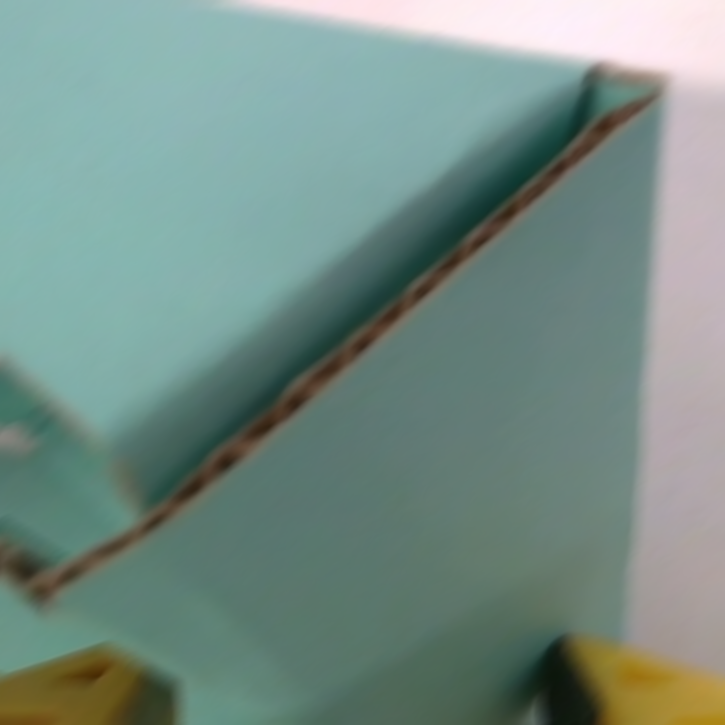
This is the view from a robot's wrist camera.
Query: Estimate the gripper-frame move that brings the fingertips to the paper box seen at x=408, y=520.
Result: Right 0.3 centimeters, up 3.8 centimeters and back 1.8 centimeters
